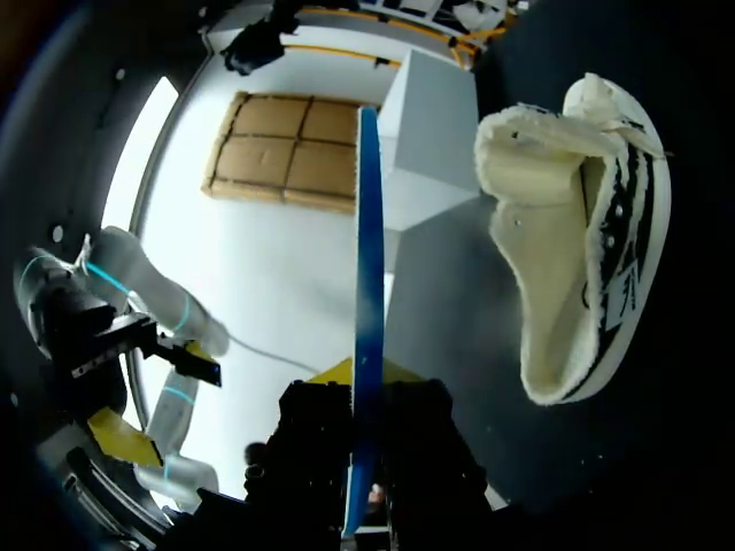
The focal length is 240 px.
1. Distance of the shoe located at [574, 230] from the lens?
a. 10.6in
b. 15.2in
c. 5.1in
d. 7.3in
c.
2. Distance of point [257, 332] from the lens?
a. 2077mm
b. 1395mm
b.
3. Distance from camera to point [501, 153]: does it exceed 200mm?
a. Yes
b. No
b.
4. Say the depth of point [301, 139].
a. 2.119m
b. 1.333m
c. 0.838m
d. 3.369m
b.
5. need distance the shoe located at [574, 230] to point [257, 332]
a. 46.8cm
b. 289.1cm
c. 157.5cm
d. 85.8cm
c.
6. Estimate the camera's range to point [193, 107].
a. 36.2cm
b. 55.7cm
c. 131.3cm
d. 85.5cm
c.
